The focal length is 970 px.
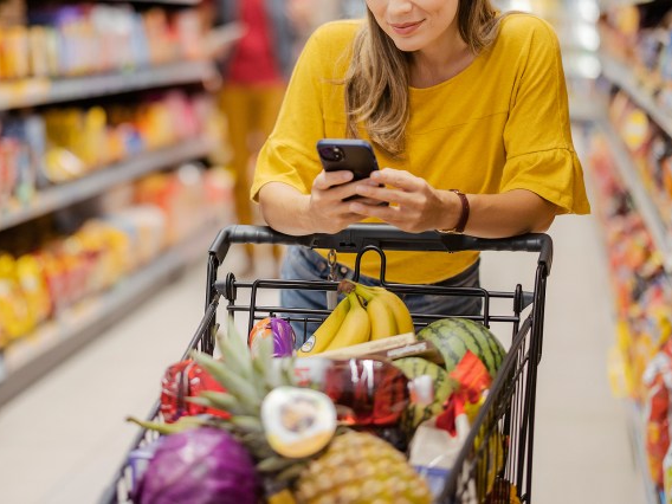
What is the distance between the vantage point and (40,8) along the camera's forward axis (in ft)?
14.0

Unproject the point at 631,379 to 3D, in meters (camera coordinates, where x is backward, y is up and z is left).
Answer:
(-3.32, -0.43, -1.00)

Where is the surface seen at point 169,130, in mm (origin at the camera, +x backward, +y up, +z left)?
(-5346, 666, 913)

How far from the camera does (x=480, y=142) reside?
5.15 feet

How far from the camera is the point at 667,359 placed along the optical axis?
260 cm

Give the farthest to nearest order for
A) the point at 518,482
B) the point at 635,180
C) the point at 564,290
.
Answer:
the point at 564,290
the point at 635,180
the point at 518,482

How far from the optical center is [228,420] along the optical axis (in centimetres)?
104

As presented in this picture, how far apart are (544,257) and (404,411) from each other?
38cm

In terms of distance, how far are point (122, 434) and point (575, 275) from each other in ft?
8.94

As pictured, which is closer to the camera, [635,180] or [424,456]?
[424,456]

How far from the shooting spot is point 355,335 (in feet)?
4.27

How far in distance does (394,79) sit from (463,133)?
139mm

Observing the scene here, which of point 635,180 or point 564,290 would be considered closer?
point 635,180

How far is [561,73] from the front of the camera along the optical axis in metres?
1.54

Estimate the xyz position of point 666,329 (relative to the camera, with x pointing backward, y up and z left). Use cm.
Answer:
(-287, -23, -97)

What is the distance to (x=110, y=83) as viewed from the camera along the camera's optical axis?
4.42 metres

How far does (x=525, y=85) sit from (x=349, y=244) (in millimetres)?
369

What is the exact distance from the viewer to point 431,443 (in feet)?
3.59

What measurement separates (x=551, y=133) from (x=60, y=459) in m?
2.09

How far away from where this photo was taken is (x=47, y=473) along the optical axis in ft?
9.57

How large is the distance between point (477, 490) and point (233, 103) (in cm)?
431

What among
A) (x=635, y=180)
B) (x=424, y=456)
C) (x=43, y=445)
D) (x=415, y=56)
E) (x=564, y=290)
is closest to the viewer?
(x=424, y=456)

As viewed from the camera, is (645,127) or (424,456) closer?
(424,456)
